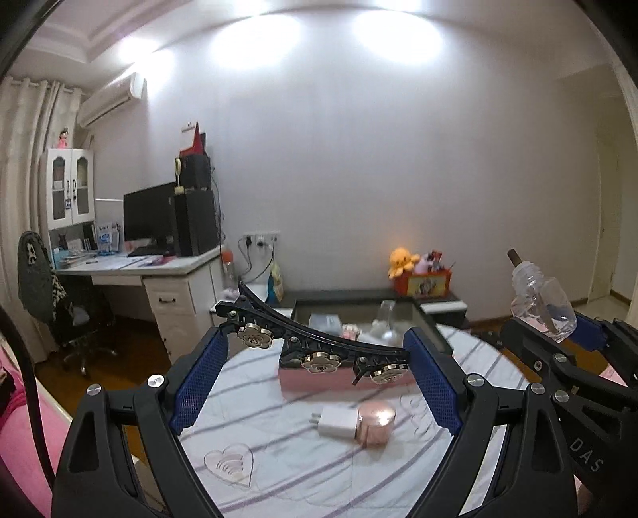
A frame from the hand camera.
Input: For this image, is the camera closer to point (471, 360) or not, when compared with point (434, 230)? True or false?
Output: True.
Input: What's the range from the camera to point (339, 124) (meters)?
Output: 1.31
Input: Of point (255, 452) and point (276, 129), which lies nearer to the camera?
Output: point (255, 452)
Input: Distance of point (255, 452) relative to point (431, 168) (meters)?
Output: 1.60
